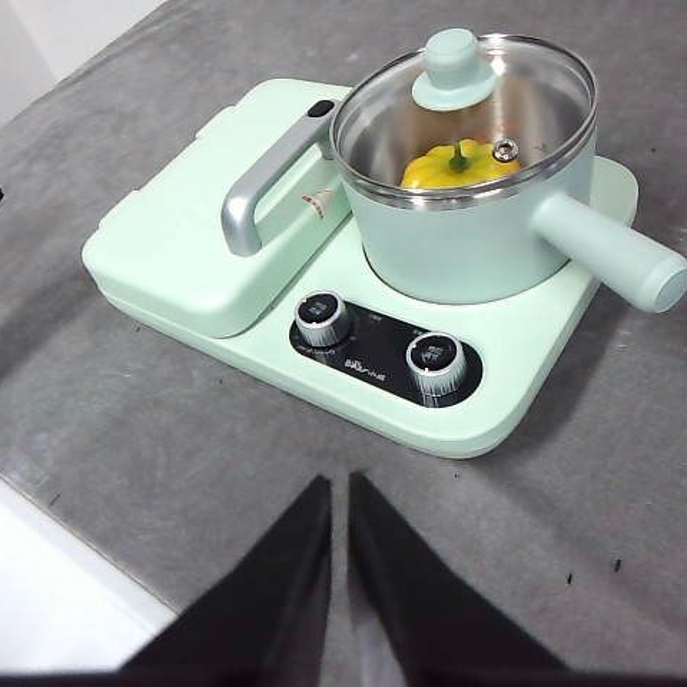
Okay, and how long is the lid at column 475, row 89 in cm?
approximately 15.2 cm
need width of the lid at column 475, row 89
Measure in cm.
approximately 9.7 cm
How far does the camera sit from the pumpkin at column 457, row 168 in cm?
approximately 39.8 cm
